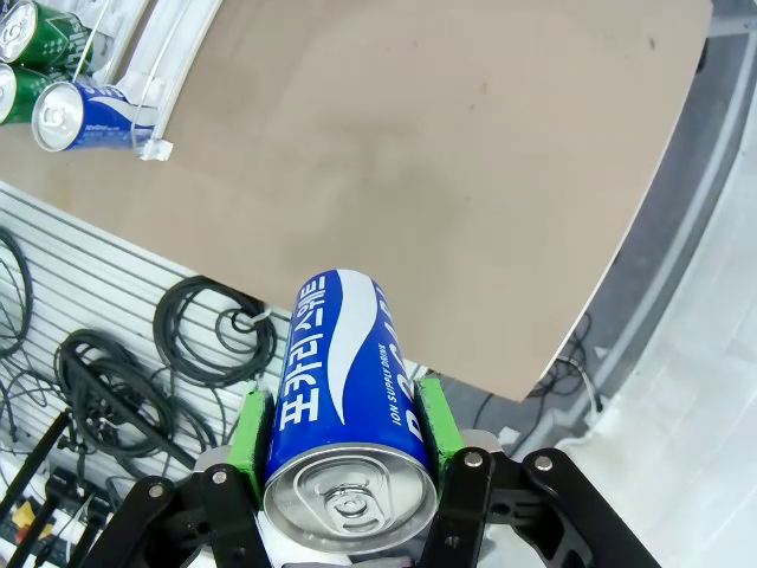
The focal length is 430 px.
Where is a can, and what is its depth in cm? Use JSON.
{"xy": [350, 490], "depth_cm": 10.5}
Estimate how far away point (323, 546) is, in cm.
11.2
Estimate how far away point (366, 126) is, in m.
0.382
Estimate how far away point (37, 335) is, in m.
0.573
